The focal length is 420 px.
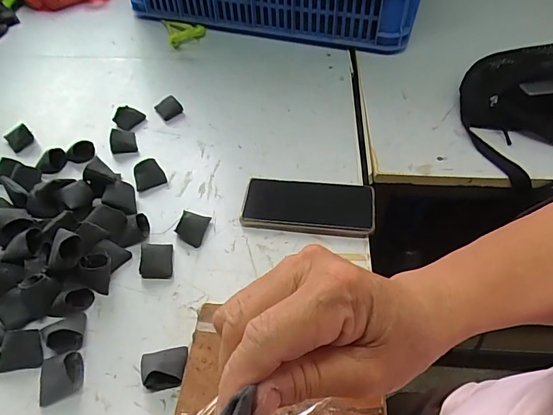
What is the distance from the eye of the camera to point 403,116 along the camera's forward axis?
25.41 inches

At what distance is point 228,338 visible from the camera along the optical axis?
170 millimetres

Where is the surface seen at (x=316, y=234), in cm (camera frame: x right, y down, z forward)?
(4.8, 3.3, 50.7)

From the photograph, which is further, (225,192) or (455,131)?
(455,131)

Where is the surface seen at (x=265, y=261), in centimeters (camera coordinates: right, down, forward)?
(-1.3, 6.2, 48.4)

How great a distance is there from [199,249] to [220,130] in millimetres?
225

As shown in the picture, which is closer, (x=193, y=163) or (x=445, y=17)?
(x=193, y=163)

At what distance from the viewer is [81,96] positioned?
71.2cm

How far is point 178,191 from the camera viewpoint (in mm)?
560

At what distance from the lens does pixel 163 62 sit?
0.787 metres

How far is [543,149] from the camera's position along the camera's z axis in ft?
1.965

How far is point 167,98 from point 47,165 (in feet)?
0.675

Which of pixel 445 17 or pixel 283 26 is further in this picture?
pixel 445 17

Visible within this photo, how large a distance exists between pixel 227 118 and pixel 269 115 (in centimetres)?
6.6

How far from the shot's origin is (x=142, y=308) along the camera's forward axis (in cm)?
44.3

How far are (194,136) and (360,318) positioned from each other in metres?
0.523

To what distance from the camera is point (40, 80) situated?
2.452ft

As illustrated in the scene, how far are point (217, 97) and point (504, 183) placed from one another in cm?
44.6

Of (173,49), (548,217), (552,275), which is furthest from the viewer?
(173,49)

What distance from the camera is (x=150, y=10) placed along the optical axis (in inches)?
33.90

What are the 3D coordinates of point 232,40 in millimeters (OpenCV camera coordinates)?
(-86, -328, 824)

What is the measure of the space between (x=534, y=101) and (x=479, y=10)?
70.1 cm

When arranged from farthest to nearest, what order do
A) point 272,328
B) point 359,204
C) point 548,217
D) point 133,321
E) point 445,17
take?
point 445,17, point 359,204, point 133,321, point 548,217, point 272,328
